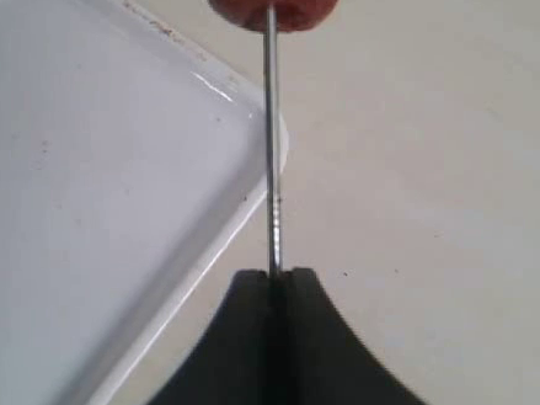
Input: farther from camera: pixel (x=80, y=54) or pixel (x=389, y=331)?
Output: pixel (x=80, y=54)
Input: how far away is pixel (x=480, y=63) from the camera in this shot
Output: 27.2 centimeters
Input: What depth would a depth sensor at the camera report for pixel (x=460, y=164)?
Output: 26.4 centimeters
